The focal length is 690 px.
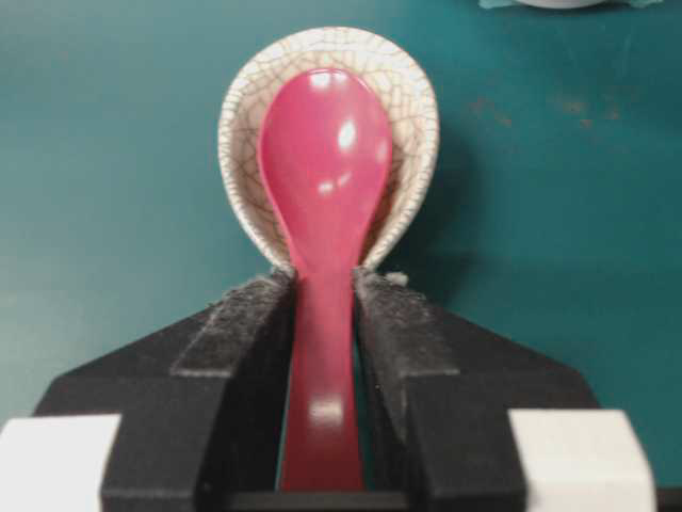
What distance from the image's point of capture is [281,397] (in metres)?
0.143

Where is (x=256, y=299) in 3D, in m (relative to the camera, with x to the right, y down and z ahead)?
(-0.015, 0.006, 0.130)

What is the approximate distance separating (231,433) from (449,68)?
18.2 cm

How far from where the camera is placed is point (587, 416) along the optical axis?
0.078m

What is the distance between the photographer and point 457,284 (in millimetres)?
201

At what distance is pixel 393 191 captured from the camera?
19.8cm

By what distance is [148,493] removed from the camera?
76 mm

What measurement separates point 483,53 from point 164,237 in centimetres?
12.8

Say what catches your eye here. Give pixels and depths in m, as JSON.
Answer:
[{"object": "speckled oval dish", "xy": [411, 118], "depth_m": 0.202}, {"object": "spoon", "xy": [324, 180], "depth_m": 0.191}]

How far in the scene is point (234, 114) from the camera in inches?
7.77

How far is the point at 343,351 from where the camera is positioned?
14.4 cm

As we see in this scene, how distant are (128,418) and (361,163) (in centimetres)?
12.6

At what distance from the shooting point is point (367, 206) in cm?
18.2

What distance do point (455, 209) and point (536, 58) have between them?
7.1cm

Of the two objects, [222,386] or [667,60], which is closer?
[222,386]

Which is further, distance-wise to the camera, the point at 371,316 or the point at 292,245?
the point at 292,245

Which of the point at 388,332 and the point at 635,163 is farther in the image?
the point at 635,163

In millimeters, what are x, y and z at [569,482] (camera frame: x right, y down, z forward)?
(26, 24, 76)
